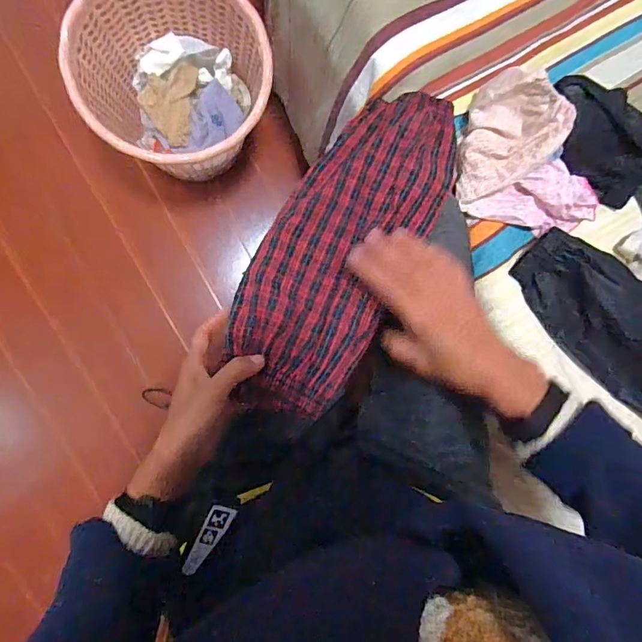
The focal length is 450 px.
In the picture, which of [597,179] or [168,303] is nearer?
[597,179]

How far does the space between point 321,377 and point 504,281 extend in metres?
0.269

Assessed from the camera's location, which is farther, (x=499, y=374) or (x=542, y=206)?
(x=542, y=206)

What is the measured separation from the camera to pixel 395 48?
51.6 cm

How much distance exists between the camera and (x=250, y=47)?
0.673 meters

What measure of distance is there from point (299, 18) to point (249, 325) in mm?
425

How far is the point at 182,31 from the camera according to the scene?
72.4 centimetres

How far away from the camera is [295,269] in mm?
436

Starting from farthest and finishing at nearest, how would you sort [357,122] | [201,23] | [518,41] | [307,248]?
[201,23]
[518,41]
[357,122]
[307,248]

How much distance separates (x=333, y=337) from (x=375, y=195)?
6.12 inches

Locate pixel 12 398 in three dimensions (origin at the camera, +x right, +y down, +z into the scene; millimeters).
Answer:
(-638, 161, 935)

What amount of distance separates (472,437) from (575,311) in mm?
204

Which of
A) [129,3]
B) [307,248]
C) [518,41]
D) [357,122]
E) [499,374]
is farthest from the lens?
[129,3]

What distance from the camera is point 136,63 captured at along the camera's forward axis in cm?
74.1

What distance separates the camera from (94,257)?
2.892ft

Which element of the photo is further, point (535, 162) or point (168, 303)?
point (168, 303)

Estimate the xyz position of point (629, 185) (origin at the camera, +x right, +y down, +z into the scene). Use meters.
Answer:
(0.366, -0.161, 0.536)

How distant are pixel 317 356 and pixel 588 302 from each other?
0.342 m

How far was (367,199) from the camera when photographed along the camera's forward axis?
1.506 feet

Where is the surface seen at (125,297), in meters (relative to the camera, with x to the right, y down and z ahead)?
(-0.394, -0.047, 0.909)

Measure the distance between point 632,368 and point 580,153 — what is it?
0.266 metres

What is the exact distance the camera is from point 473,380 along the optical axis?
382 millimetres

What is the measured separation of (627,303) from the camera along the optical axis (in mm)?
523
